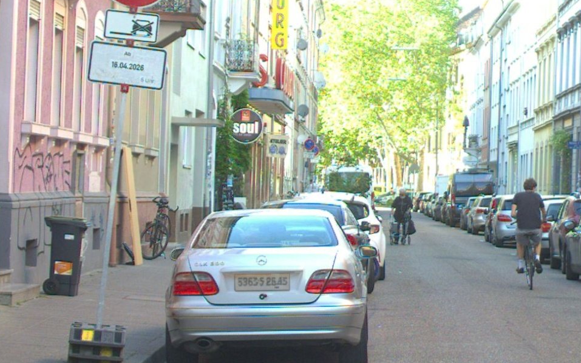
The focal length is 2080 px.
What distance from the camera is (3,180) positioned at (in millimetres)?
22258

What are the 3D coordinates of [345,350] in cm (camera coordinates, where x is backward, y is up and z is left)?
(-1768, -143, -46)

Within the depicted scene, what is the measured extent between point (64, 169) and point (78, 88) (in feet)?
5.56

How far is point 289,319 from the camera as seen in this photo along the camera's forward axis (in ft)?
55.4

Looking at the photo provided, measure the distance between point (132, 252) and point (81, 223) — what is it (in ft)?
27.3

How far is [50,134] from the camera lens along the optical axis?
82.6 feet

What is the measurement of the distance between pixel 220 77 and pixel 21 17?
2682 cm

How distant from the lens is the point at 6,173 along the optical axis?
2234 centimetres

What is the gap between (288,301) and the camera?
1689cm

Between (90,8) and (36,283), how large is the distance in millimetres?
6084

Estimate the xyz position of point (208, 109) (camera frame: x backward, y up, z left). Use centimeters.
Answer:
(-4890, 167, 192)

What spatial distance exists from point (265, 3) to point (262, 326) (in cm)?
4953

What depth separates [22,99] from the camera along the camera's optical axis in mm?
24090

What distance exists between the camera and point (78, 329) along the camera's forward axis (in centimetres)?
1964

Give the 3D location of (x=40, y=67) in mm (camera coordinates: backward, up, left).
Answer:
(-24640, 1330, 2926)

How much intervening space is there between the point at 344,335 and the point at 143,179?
18839mm

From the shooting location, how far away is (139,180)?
3525cm

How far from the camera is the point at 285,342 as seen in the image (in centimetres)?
1663
